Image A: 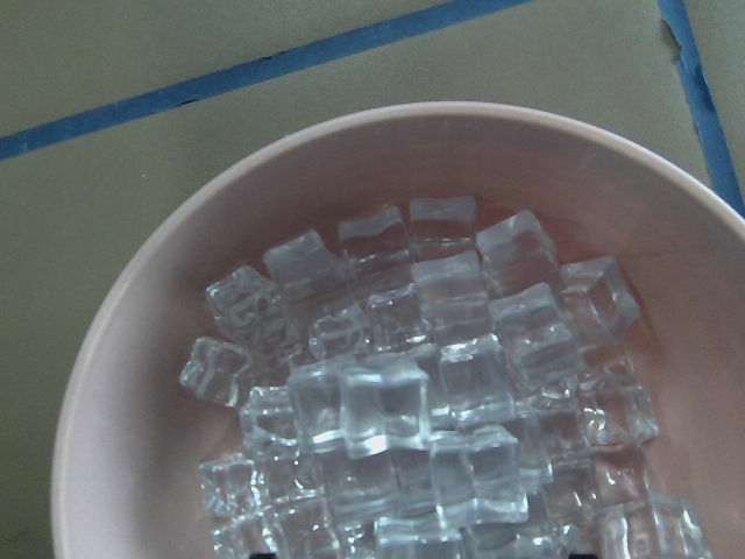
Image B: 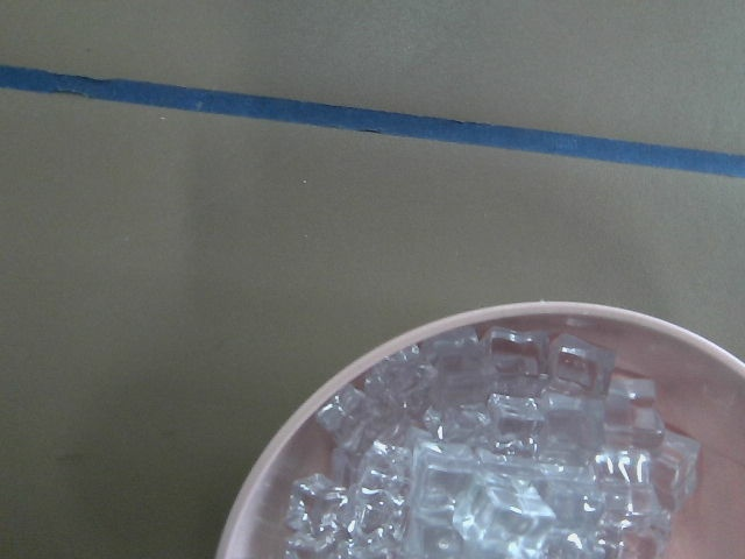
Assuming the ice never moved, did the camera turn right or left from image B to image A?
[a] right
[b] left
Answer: a
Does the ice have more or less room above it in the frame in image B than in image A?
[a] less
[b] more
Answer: b
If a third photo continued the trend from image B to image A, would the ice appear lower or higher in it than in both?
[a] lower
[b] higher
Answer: b
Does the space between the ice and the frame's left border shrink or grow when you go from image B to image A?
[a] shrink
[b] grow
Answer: a
